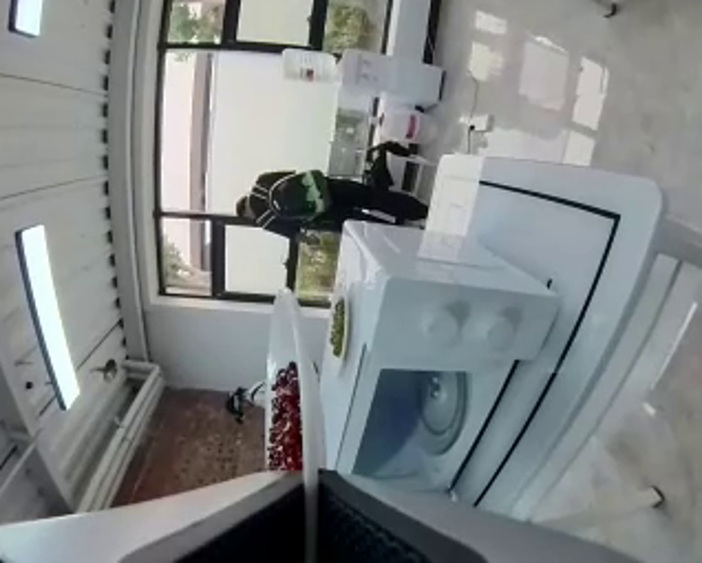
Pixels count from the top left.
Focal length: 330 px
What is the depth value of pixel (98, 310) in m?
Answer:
2.7 metres
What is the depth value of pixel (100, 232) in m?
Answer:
2.6 metres
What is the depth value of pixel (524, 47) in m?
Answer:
1.6 metres
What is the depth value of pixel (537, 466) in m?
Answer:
0.4 metres
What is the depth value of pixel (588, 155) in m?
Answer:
1.2 metres
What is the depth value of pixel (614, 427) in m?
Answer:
0.9 metres
